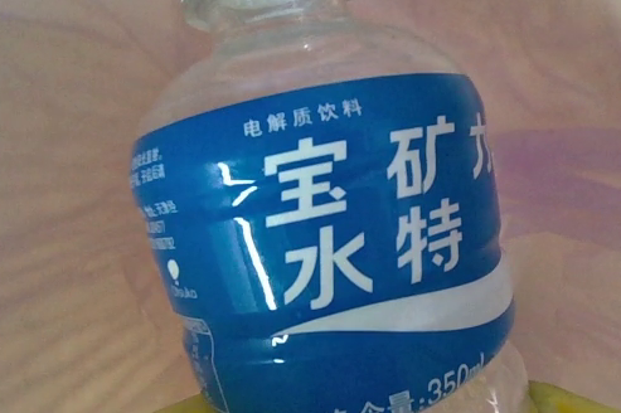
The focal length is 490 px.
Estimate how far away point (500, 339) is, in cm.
7.5
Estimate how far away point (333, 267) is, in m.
0.061
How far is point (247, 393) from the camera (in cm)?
6.5
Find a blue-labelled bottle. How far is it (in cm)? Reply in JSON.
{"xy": [311, 180], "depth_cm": 5.9}
